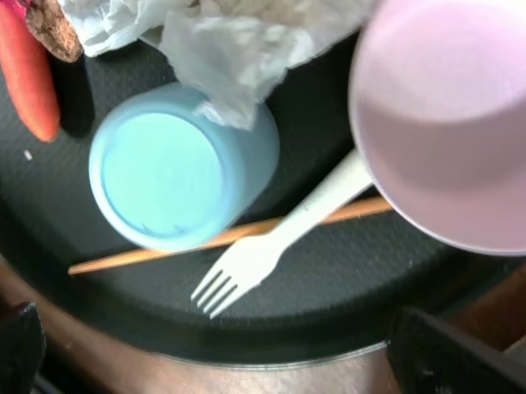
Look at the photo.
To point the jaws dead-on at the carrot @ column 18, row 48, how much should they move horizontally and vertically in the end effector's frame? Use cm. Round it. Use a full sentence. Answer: To center the carrot @ column 18, row 48 on the tool axis, the gripper moves 11 cm left and 6 cm up.
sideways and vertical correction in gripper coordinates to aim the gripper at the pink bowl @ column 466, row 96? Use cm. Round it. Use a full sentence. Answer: In the gripper's frame, pointing the fingers straight at the pink bowl @ column 466, row 96 calls for a shift of 12 cm right and 4 cm up.
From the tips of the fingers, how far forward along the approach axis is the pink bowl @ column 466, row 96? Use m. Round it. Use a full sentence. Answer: The fingertips would draw level with the pink bowl @ column 466, row 96 after a forward move of 0.11 m.
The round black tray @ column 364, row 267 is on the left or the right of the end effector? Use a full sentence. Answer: To line up with the round black tray @ column 364, row 267, the gripper must shift right.
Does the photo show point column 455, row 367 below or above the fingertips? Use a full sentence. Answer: Point column 455, row 367 appears below the fingertips in the photo.
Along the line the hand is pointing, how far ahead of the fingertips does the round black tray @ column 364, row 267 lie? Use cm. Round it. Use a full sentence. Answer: The forward distance from the fingertips along the gripper's pointing direction to the round black tray @ column 364, row 267 is 10 cm.
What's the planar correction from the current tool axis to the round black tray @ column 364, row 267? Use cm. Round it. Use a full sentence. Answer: Aligning the claw with the round black tray @ column 364, row 267 in gripper coordinates takes 8 cm right and 5 cm down.
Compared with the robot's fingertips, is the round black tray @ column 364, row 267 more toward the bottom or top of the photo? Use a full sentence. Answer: The round black tray @ column 364, row 267 is closer to the top edge than the robot's fingertips.
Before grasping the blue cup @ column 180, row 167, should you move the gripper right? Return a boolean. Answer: False
